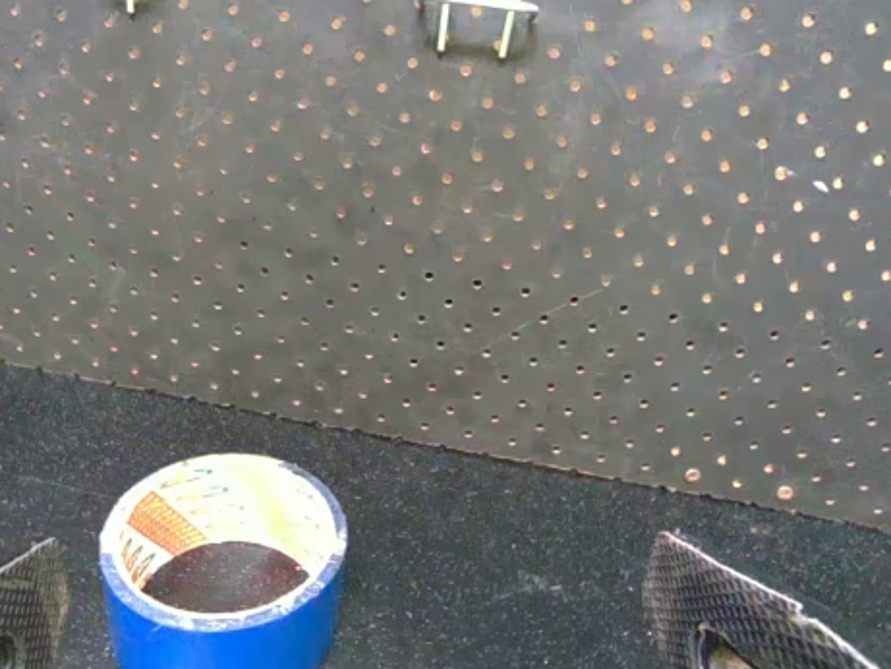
What three-part shift, in the hand's frame, reaches the double hook at (505, 33)?
A) 6.1 centimetres left, 6.5 centimetres up and 24.4 centimetres forward
B) 6.1 centimetres left, 6.5 centimetres down and 24.4 centimetres forward
C) 6.1 centimetres right, 6.5 centimetres down and 24.4 centimetres forward
D) 6.1 centimetres right, 6.5 centimetres up and 24.4 centimetres forward

D

Exercise: find the lateral displacement from the fingertips to the tape roll at (223, 565).
A) 6.3 centimetres right
B) 6.3 centimetres left

B

Along the tool's pointing axis, how far past the tip is the tape roll at (223, 565)?
A) 12.8 centimetres
B) 26.8 centimetres
C) 18.5 centimetres

A

